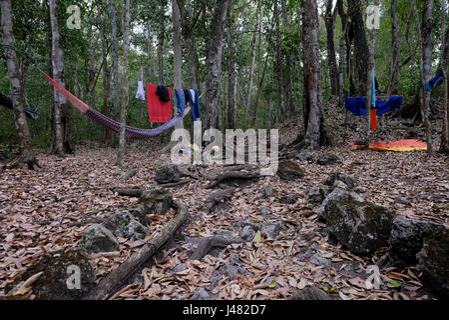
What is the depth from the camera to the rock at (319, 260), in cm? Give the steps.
Edges: (310, 256), (329, 264)
True size parallel to the image plane ≈ 14.6 cm
Size in pixels = sqrt((329 - 310)^2 + (264 - 256)^2) = 21 px
Focal length ≈ 260 px
Depth = focal length * true size / size in pixels = 260 * 14.6 / 21 = 180.8 cm
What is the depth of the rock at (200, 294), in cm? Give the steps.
Edges: (190, 297), (211, 297)
True size parallel to the image plane ≈ 11.9 cm
Size in pixels = 211 - 190 = 21 px
Depth = focal length * true size / size in pixels = 260 * 11.9 / 21 = 147.3 cm
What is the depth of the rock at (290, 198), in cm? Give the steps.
Edges: (279, 200), (297, 198)
True size parallel to the image plane ≈ 20.3 cm
Size in pixels = sqrt((297 - 279)^2 + (200 - 198)^2) = 18 px
Depth = focal length * true size / size in pixels = 260 * 20.3 / 18 = 293.2 cm
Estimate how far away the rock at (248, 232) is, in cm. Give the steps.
Edges: (251, 226), (243, 239)
True size parallel to the image plane ≈ 13.0 cm
Size in pixels = sqrt((251 - 243)^2 + (239 - 226)^2) = 15 px
Depth = focal length * true size / size in pixels = 260 * 13.0 / 15 = 225.3 cm
